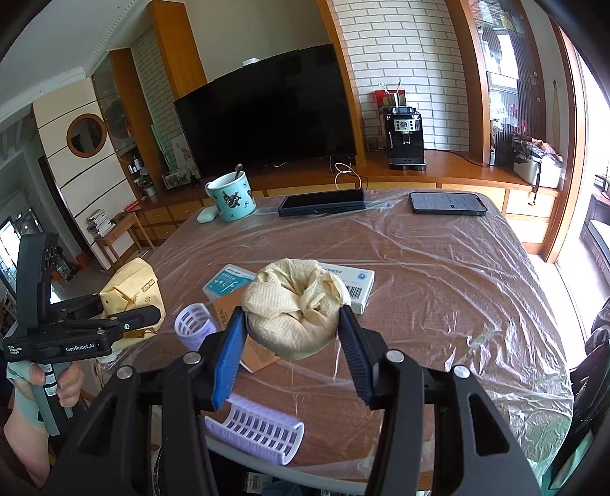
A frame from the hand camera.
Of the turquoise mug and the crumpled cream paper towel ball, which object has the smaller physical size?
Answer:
crumpled cream paper towel ball
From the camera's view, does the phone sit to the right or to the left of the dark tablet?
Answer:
right
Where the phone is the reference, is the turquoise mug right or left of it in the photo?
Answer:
left
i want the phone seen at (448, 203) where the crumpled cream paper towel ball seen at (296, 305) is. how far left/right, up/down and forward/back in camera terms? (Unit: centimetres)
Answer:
left by 27, down by 12 and back by 22
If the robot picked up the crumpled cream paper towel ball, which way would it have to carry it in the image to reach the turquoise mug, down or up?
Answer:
up
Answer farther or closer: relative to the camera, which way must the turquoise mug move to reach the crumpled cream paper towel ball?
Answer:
closer
